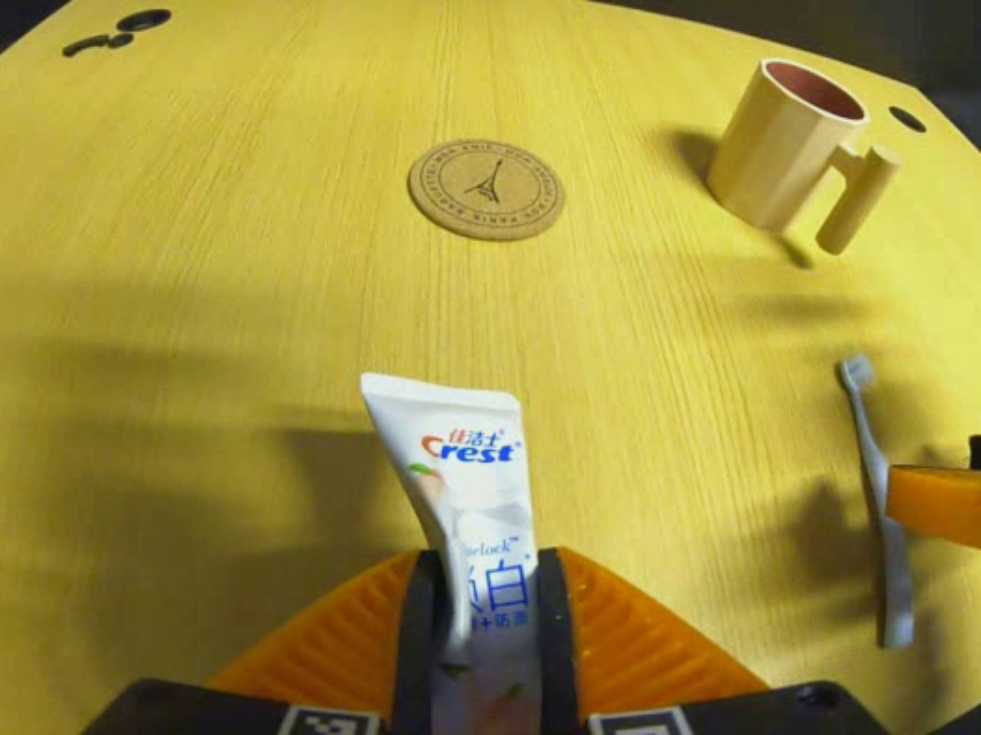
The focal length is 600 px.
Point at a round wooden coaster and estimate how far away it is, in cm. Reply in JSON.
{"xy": [483, 187], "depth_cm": 34.0}
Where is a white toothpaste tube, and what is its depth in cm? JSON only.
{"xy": [450, 429], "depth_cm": 14.3}
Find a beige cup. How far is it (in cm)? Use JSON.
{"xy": [799, 118], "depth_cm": 30.4}
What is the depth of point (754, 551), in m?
0.224
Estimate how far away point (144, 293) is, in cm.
25.5
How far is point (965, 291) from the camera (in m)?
0.393
